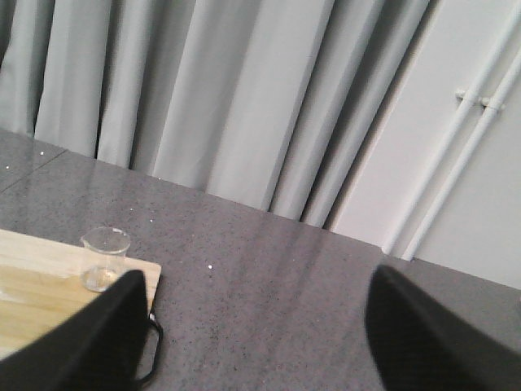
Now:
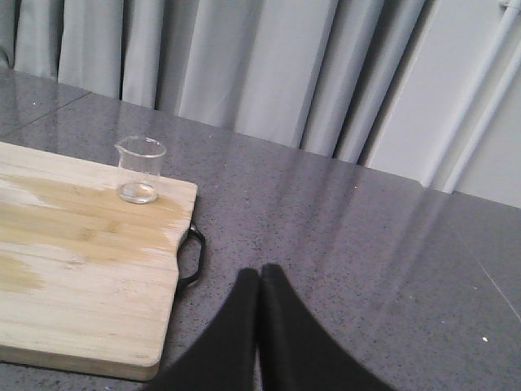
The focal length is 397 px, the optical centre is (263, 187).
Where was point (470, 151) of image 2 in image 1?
[427, 223]
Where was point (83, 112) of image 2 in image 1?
[56, 176]
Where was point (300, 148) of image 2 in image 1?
[269, 210]
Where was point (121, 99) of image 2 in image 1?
[96, 158]
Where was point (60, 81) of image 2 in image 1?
[36, 138]
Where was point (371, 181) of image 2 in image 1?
[334, 248]
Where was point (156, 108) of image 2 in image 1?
[131, 165]
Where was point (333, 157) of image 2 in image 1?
[300, 221]
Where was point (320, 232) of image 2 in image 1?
[278, 313]
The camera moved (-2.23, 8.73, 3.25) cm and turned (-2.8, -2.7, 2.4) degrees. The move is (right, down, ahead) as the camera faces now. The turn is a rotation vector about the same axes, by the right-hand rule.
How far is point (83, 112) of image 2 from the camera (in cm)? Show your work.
Match in image 1: (56, 176)
Lens distortion: small
Corrected for the turn = (56, 176) rotated by (2.8, 2.7, -2.4) degrees = (78, 165)
Disparity in y = 165 - 112 = 53 px
Pixels from centre = 165 - 187 = -22 px
Depth = (focal length · move down - pixels from centre · move ahead) / disparity = (397 · 8.73 - (-22) · 3.25) / 53 = (3465.81 - (-71.5)) / 53 = 3537.31 / 53 = 66.7 cm
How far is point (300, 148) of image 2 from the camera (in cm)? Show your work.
Match in image 1: (269, 210)
Lens distortion: small
Corrected for the turn = (269, 210) rotated by (2.8, 2.7, -2.4) degrees = (288, 190)
Disparity in y = 190 - 148 = 42 px
Pixels from centre = 190 - 187 = 3 px
Depth = (focal length · move down - pixels from centre · move ahead) / disparity = (397 · 8.73 - 3 · 3.25) / 42 = (3465.81 - 9.75) / 42 = 3456.06 / 42 = 82.3 cm
